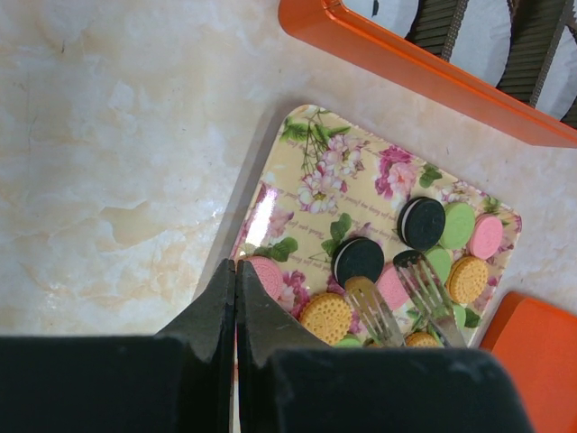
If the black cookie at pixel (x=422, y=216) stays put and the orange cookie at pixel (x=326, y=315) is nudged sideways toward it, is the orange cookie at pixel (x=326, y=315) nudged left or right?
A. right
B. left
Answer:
A. right
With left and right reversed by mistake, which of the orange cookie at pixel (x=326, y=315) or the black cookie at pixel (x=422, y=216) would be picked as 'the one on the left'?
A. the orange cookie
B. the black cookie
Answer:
B. the black cookie
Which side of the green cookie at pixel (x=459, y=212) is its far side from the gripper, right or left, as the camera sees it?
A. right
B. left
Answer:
A. right
